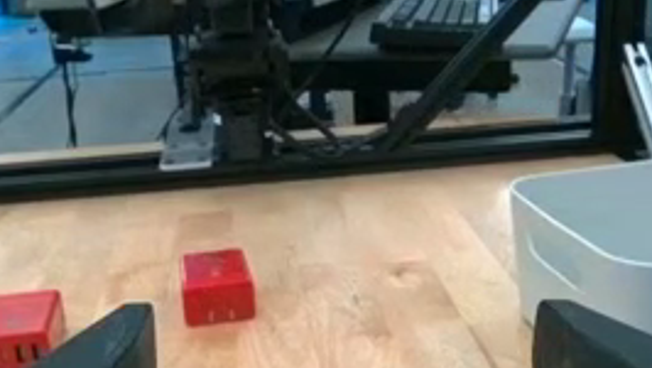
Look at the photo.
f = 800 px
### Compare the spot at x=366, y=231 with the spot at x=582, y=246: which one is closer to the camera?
spot at x=582, y=246

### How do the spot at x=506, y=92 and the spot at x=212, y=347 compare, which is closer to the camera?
spot at x=212, y=347

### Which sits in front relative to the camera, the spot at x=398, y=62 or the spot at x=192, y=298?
spot at x=192, y=298

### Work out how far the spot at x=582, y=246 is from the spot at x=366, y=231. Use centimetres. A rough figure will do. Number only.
26

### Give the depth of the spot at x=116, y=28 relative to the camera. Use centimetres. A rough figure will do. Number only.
57

